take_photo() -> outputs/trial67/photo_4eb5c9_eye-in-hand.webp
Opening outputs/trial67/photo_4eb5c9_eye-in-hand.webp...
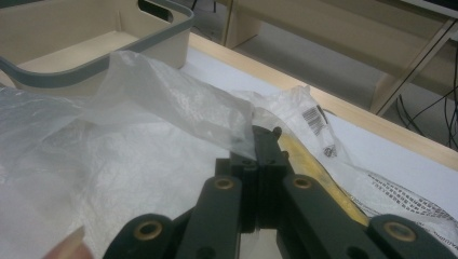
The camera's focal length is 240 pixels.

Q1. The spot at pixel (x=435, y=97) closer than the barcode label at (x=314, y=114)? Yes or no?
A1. No

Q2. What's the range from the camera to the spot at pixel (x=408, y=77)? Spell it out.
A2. One thousand three hundred sixty-eight millimetres

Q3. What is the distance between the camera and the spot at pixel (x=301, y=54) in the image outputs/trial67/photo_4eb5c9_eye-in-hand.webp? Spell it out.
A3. Two thousand one hundred fifty millimetres

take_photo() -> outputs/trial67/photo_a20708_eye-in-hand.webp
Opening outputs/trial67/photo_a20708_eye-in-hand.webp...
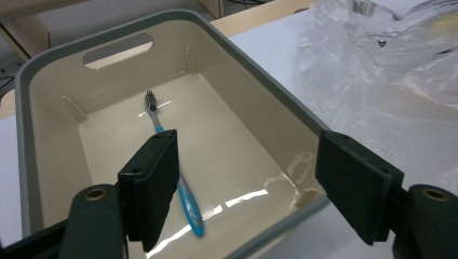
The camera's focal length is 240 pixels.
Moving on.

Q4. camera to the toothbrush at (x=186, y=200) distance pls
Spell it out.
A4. Two hundred sixteen millimetres

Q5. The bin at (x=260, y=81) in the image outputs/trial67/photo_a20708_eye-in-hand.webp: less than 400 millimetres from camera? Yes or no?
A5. Yes

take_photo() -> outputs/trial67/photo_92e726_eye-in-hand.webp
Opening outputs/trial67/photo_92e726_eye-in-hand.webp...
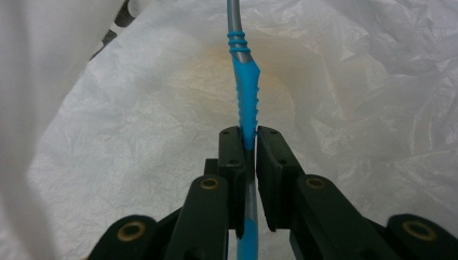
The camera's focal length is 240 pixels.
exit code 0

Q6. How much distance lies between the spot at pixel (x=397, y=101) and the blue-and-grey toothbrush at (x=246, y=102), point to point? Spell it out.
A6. One hundred fifty-three millimetres

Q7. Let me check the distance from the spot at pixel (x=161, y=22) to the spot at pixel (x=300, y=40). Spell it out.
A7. One hundred twenty-four millimetres

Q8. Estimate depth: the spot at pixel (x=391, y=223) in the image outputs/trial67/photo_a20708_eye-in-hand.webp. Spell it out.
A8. Sixty-seven millimetres

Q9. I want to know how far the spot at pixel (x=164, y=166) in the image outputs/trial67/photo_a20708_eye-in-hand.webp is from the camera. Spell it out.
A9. Eighty-one millimetres

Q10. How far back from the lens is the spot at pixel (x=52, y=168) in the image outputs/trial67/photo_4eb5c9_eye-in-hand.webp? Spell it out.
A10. Two hundred forty millimetres

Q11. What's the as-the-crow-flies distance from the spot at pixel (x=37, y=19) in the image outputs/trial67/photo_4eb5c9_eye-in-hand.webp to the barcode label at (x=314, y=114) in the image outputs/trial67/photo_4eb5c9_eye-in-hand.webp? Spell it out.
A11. Four hundred twenty-nine millimetres

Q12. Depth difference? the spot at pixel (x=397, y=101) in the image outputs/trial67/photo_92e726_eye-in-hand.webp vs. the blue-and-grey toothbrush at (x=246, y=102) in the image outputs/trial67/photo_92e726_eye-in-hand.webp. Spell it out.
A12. Eighty-seven millimetres

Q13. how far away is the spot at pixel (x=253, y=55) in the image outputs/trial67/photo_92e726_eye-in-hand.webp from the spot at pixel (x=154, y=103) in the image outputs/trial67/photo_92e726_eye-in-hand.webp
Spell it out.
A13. Ninety millimetres

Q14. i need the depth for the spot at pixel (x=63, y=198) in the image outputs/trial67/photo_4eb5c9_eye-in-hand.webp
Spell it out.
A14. Two hundred twenty-nine millimetres

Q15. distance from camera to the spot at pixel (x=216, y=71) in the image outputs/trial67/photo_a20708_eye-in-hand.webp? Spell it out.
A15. Two hundred eighty millimetres

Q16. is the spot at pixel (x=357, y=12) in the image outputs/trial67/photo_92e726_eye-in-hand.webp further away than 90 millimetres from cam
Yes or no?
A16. Yes

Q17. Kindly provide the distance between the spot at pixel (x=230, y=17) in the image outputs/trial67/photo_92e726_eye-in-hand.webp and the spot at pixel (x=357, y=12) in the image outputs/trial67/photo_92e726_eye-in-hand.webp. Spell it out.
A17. One hundred eighty-five millimetres

